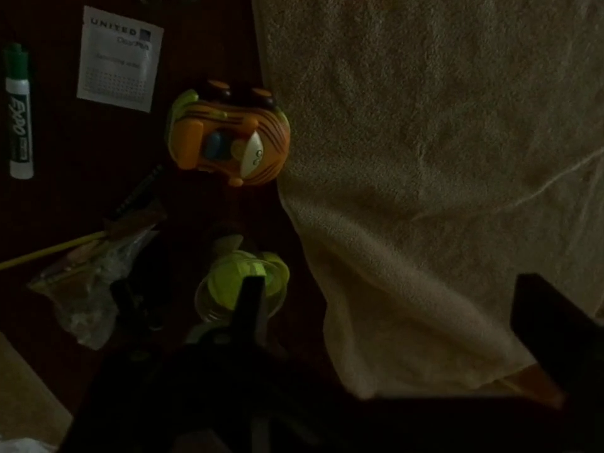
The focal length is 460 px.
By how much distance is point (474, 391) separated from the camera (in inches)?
36.90

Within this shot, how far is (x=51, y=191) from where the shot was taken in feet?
1.527

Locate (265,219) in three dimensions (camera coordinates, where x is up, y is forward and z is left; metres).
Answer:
(0.008, 0.561, 0.045)

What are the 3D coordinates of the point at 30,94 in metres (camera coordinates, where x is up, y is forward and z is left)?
(0.117, 0.411, 0.240)

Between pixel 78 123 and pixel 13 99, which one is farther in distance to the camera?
pixel 78 123

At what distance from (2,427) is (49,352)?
0.144 m

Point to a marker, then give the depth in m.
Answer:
(19,119), 0.408 m

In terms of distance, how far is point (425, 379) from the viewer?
0.857 metres

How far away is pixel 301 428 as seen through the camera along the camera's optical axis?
0.082 m

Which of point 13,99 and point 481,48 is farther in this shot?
point 481,48

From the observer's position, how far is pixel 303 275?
2.064ft

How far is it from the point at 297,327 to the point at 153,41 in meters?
0.436

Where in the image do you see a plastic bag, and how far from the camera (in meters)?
(95, 284), 0.479 meters

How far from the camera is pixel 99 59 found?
1.349 feet

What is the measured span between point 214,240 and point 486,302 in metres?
0.509

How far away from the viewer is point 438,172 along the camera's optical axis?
58.9cm

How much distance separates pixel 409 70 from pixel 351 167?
12.2cm

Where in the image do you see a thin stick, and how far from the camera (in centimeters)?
(31,255), 49.4 centimeters

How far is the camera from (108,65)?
1.363 feet

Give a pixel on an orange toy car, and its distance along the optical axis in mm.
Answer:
(229, 141), 434 mm

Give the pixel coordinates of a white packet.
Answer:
[120,60]

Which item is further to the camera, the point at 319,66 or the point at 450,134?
the point at 450,134
